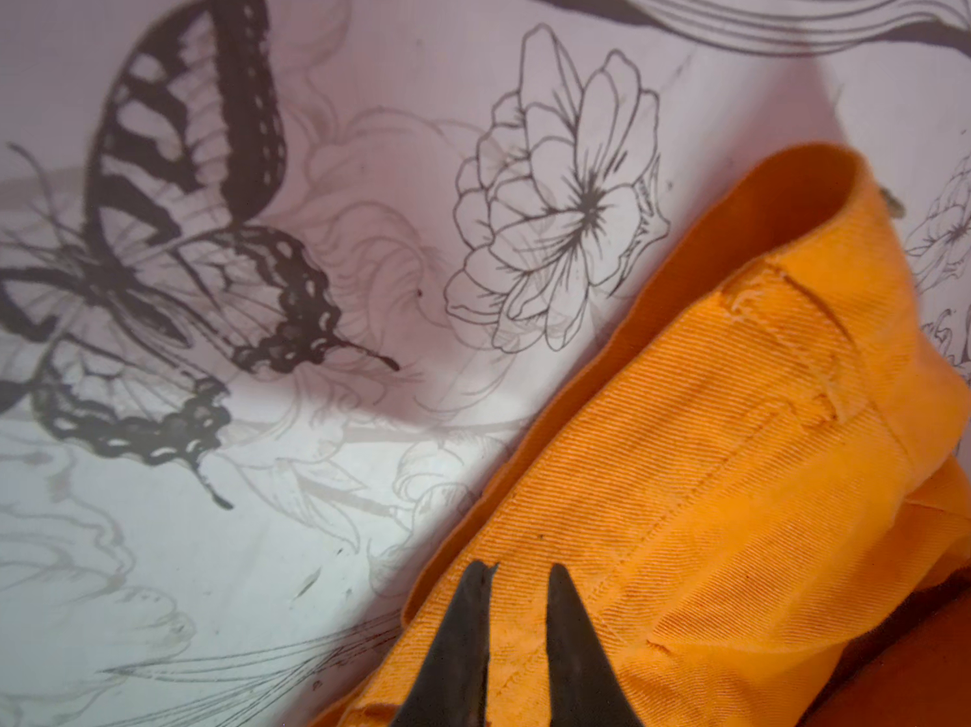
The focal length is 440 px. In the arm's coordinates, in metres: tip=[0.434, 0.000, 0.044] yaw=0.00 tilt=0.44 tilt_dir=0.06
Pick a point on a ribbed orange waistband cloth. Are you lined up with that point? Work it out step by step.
Ribbed orange waistband cloth: pixel (738, 482)
Going straight down, the gripper lands at: (486, 516)
Offset right in the image ~ 0.071 m
Offset up in the image ~ -0.002 m
Image right, in the arm's axes = (cos(yaw), sin(yaw)) = (cos(0.00), sin(0.00)) = (1.000, 0.000)
Image up, in the arm's axes = (-sin(yaw), cos(yaw)) = (0.000, 1.000)
Move = offset right * image right + offset up * image up = 0.071 * (1.000, 0.000) + (-0.002) * (0.000, 1.000) = (0.071, -0.002) m
New position = tip + move = (0.434, 0.000) + (0.071, -0.002) = (0.505, -0.002) m
Distance to move = sqrt(0.071**2 + (-0.002)**2) = 0.071 m
Lined up (within 0.02 m)? 0.071 >= 0.02, so no
